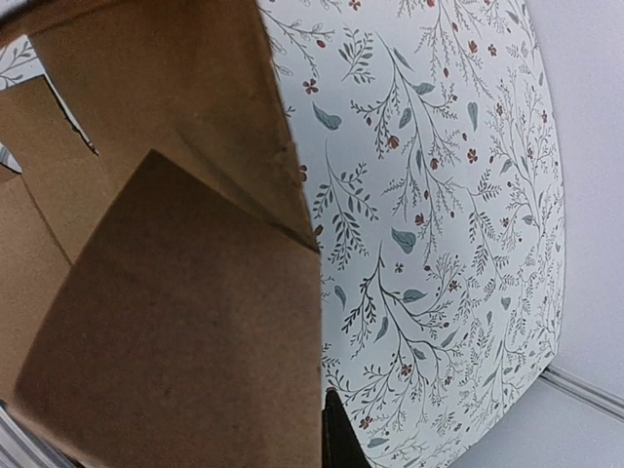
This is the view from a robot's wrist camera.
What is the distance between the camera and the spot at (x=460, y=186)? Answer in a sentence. That's 321 millimeters.
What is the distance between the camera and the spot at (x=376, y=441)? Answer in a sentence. That's 64 millimeters.
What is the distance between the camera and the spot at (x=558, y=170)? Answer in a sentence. That's 418 millimeters.
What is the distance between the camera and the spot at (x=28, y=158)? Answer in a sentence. That's 156 millimeters.
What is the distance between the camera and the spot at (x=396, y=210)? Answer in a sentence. That's 290 millimeters.
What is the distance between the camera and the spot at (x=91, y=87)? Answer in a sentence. That's 155 millimeters.
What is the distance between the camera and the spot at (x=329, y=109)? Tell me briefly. Roughly 248 millimeters from the viewpoint.
